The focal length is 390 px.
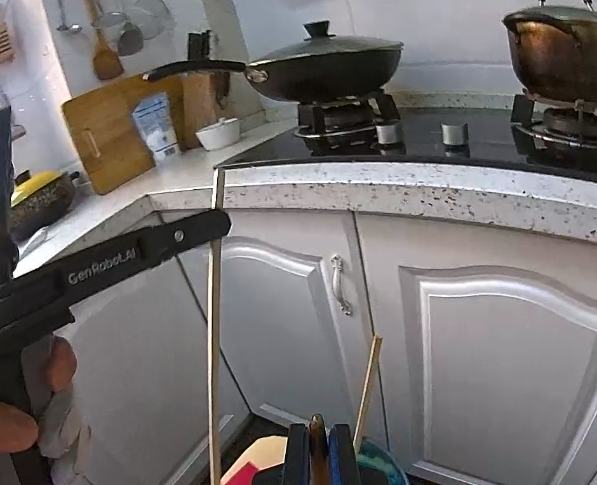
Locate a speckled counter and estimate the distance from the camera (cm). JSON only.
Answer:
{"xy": [434, 183], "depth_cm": 42.6}

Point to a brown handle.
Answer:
(317, 459)

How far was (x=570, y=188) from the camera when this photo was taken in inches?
14.04

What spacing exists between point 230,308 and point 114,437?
39.1 centimetres

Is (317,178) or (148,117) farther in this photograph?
(148,117)

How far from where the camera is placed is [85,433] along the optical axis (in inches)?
6.08

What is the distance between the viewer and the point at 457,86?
0.864 metres

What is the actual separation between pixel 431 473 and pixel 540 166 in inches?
26.78

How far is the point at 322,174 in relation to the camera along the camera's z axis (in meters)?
0.533

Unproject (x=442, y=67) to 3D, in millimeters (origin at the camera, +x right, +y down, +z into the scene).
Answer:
(342, -453, 860)

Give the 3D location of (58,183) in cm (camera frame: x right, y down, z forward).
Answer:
(-61.6, -18.9, 88.2)

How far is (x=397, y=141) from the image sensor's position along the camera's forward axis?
560 millimetres

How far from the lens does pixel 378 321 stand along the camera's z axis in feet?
1.972

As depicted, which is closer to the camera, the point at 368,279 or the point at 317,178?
the point at 317,178

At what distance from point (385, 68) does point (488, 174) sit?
1.183 ft

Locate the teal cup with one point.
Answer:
[386,468]

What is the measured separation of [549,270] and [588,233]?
83mm

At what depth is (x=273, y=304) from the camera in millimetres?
735

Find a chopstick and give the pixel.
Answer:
(368, 389)

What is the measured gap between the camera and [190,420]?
0.893 meters

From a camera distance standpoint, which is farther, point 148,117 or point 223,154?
point 148,117
